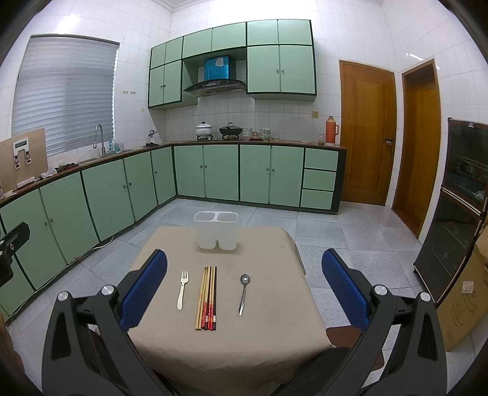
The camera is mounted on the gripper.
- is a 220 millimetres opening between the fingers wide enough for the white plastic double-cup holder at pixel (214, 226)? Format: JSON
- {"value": true}
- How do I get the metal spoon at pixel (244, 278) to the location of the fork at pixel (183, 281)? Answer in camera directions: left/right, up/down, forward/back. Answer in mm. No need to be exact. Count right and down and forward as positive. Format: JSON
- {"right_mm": -183, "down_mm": 10, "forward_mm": -21}
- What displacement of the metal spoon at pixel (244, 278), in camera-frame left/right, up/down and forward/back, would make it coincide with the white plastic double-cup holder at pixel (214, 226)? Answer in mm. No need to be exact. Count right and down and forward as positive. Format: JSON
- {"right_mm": -104, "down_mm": -145, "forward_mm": 104}
